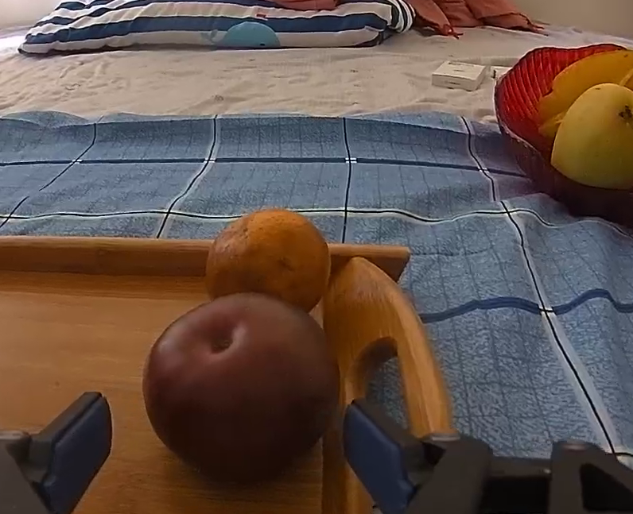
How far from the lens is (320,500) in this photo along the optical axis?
0.177 meters

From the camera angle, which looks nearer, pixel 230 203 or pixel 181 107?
pixel 230 203

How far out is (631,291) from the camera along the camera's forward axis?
291 millimetres

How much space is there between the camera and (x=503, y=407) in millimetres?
216

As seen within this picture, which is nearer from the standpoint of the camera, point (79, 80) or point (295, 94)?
point (295, 94)

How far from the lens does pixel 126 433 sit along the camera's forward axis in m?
0.198

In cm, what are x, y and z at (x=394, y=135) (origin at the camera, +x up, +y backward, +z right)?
(10.0, -48.4, 6.6)

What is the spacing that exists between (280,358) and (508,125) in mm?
354

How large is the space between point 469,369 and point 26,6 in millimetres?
1609

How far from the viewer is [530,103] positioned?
1.558 ft

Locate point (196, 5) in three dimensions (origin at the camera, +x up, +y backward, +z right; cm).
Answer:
(43.0, -93.2, -19.3)

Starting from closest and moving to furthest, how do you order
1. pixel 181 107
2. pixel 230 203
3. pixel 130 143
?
1. pixel 230 203
2. pixel 130 143
3. pixel 181 107

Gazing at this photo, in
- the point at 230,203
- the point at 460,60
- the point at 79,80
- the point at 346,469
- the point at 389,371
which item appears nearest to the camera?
the point at 346,469

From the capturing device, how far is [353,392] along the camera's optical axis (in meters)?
0.214

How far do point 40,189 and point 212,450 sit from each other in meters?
0.290

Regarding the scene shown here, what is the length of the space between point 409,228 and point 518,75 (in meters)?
0.233

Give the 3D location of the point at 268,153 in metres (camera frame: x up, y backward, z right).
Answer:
(0.081, -0.459, -0.037)

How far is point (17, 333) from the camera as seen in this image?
0.799 feet

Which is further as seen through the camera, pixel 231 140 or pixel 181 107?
pixel 181 107

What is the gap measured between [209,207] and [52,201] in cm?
10.8

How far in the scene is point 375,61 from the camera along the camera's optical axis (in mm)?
828

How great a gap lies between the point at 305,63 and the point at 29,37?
0.557 m

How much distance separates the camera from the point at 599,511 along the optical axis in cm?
7.7
